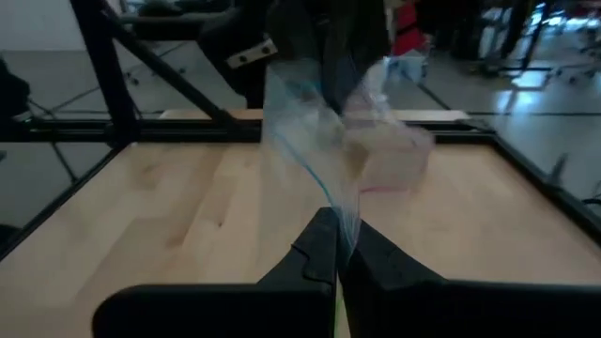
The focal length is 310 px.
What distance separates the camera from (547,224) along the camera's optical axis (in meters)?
0.407

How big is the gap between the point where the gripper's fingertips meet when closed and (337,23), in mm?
124

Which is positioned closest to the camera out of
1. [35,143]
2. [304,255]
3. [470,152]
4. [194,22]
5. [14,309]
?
[304,255]

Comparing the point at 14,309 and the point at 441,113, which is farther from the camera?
the point at 441,113

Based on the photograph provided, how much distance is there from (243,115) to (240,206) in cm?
33.0

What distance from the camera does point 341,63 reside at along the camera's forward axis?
0.172 m

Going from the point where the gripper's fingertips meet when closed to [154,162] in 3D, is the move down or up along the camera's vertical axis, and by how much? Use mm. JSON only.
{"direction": "up", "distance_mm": 32}

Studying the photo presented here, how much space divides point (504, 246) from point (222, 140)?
1.634 ft

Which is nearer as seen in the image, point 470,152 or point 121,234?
point 121,234

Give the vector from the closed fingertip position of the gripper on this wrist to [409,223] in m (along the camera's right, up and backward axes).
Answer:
(0.132, -0.053, -0.299)

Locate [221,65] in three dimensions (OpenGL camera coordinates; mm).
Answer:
(-65, 82, -237)

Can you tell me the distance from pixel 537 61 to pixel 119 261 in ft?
16.109

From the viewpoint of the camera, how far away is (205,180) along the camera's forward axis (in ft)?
1.624

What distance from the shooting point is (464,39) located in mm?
4136

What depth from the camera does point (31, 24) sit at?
3.895 m

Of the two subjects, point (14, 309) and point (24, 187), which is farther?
point (24, 187)

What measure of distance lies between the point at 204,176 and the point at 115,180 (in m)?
0.144

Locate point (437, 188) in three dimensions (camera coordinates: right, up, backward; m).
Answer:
(0.209, -0.028, -0.478)

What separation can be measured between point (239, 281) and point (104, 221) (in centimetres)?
22.3

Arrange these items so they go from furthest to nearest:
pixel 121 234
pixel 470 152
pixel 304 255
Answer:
pixel 470 152 > pixel 121 234 > pixel 304 255

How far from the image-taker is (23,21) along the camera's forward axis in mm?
3858

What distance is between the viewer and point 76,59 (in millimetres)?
4084

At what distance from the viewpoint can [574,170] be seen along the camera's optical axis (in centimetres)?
192.7

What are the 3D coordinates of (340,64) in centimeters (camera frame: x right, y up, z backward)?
(2.0, 6.0, -17.1)

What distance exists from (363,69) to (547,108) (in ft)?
11.486

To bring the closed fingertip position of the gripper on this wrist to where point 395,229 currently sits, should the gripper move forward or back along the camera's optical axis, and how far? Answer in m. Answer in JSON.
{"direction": "forward", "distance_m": 0.291}

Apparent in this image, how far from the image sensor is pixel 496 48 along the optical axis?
3809 millimetres
